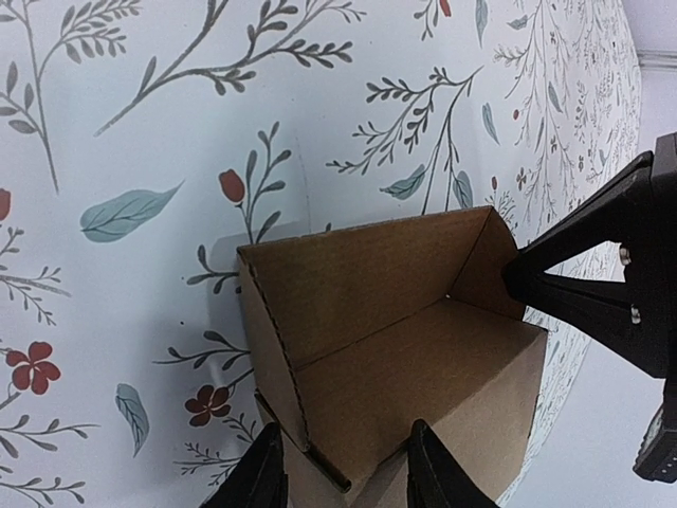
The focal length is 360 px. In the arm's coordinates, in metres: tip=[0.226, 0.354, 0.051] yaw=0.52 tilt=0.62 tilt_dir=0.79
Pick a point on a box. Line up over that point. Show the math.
Box: at (386, 325)
Going straight down, the gripper lands at: (344, 438)
Error right in the picture ≈ 0.047 m
Error up in the picture ≈ 0.007 m
Picture right, in the arm's axes = (cos(yaw), sin(yaw)) = (cos(0.52), sin(0.52)) = (0.868, 0.497)
Picture up, in the arm's axes = (-sin(yaw), cos(yaw)) = (-0.497, 0.868)
Move = error right × picture right + error up × picture up = 0.047 × (0.868, 0.497) + 0.007 × (-0.497, 0.868) = (0.037, 0.029) m
Goal = tip + move = (0.226, 0.354) + (0.037, 0.029) = (0.263, 0.383) m
Length of the move = √(0.037² + 0.029²) = 0.047 m
Already lined up (within 0.02 m)? 0.047 ≥ 0.02, so no
